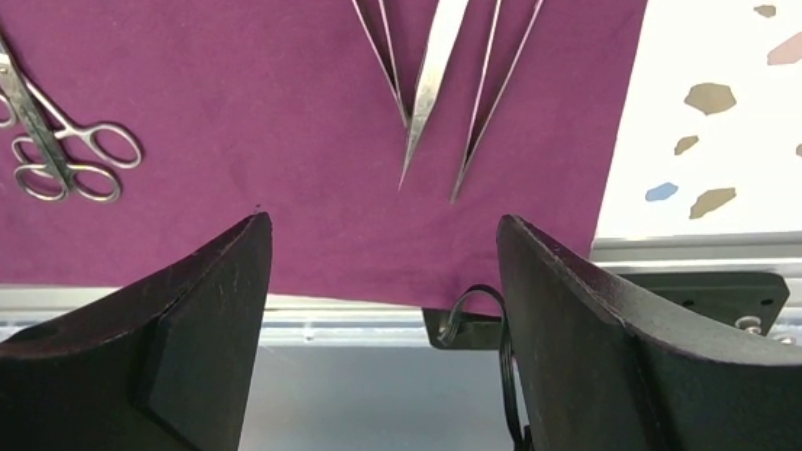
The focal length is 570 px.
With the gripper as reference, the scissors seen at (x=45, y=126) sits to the left.
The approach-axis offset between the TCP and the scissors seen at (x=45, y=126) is 0.101m.
